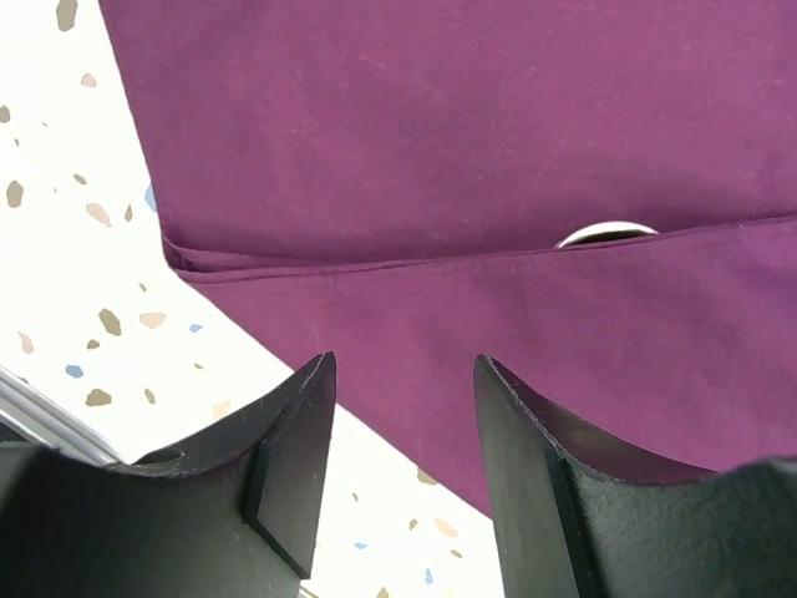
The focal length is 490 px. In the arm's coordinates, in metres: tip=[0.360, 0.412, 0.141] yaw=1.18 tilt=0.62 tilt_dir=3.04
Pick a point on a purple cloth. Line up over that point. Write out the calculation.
Purple cloth: pixel (375, 167)
Going straight down, the gripper lands at: (452, 277)
Gap right in the image: about -0.041 m
Gap up in the image: about 0.058 m
Image right, in the arm's axes = (cos(yaw), sin(yaw)) = (cos(1.18), sin(1.18)) = (0.381, 0.925)
Image up, in the arm's axes = (-sin(yaw), cos(yaw)) = (-0.925, 0.381)
Move = gap right * image right + gap up * image up = -0.041 * (0.381, 0.925) + 0.058 * (-0.925, 0.381) = (-0.069, -0.016) m
Goal = tip + move = (0.360, 0.412) + (-0.069, -0.016) = (0.291, 0.396) m
Length of the move = sqrt((-0.069)^2 + (-0.016)^2) = 0.071 m
Lined up already (within 0.02 m)? 0.071 >= 0.02, so no
